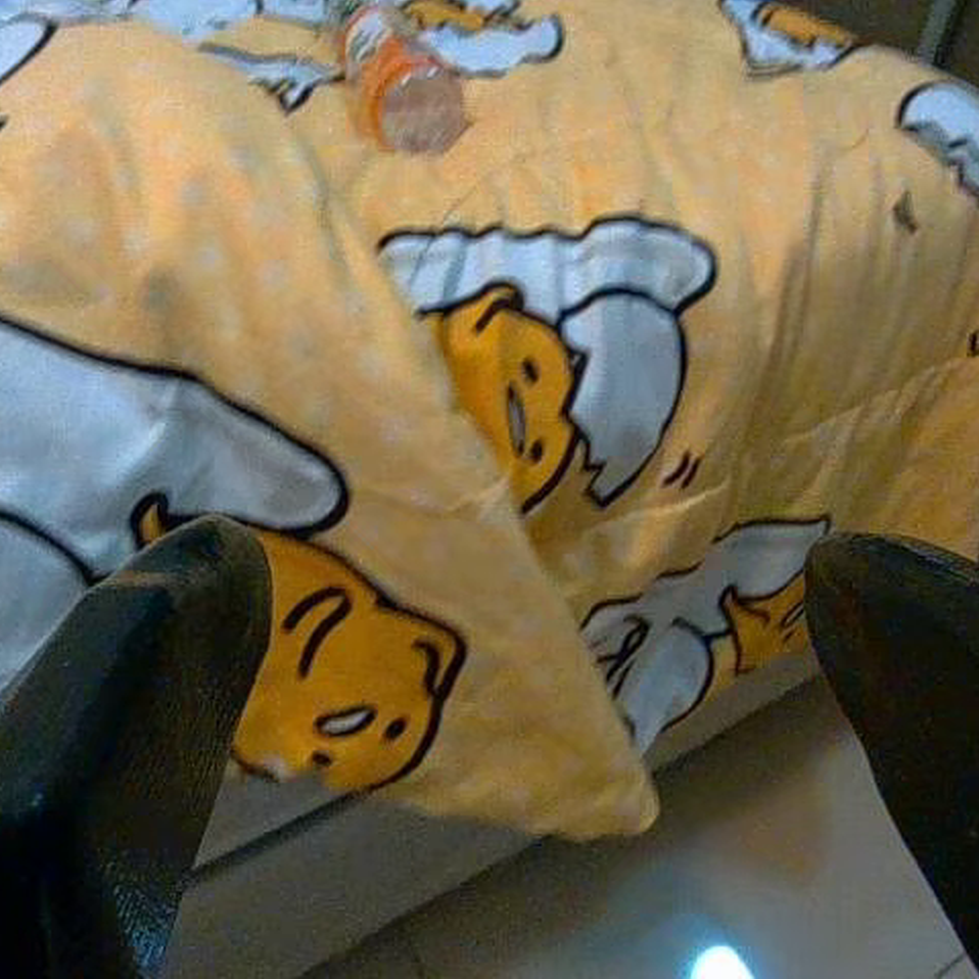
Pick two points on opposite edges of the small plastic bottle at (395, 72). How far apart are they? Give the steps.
True size ≈ 5.5 cm
Edge pixels: (351, 87), (439, 59)
Size in the image = √((439 - 351)² + (87 - 59)²) = 92 px
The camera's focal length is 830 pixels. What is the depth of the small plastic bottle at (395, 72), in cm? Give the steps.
Depth = focal length × true size / size in the image = 830 × 5.5 / 92 = 49.6 cm
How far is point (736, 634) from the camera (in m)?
0.57
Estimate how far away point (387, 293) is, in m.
0.33
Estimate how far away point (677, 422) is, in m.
0.44
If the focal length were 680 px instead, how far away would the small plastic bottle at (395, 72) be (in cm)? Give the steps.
Depth = focal length × true size / size in the image = 680 × 5.5 / 92 = 40.7 cm
